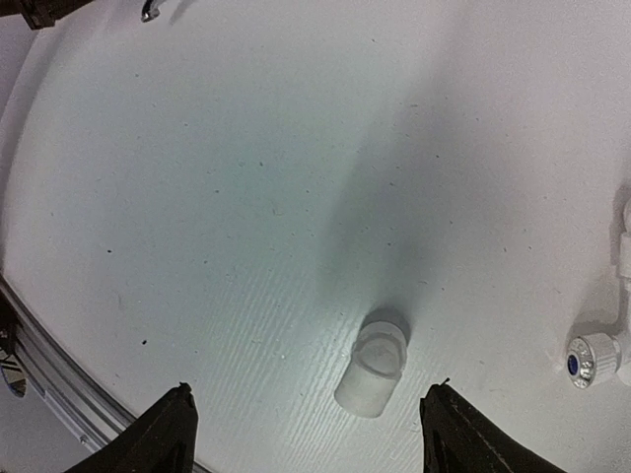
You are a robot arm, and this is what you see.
Operator: fingers to the short white fitting at [373, 379] how far
Reply in plain English.
Robot: The gap is 3.8 inches.
